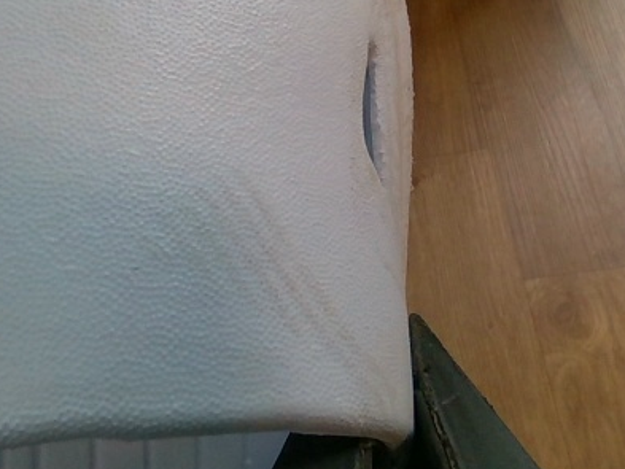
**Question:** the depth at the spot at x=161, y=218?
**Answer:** around 6.2 cm

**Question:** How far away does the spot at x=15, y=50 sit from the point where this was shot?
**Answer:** around 6.3 cm

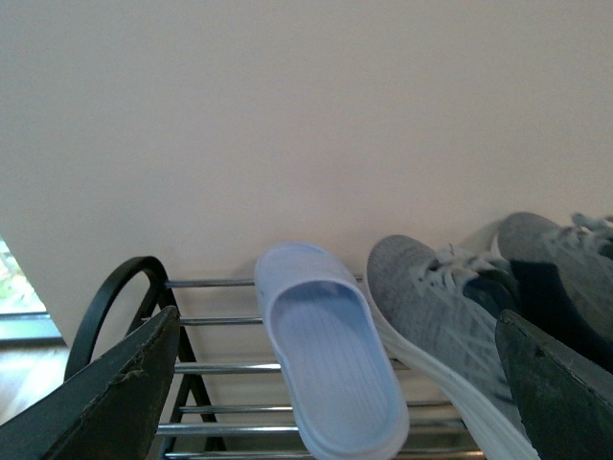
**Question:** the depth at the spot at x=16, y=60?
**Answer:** around 34.9 cm

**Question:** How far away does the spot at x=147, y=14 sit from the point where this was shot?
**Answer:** around 33.1 cm

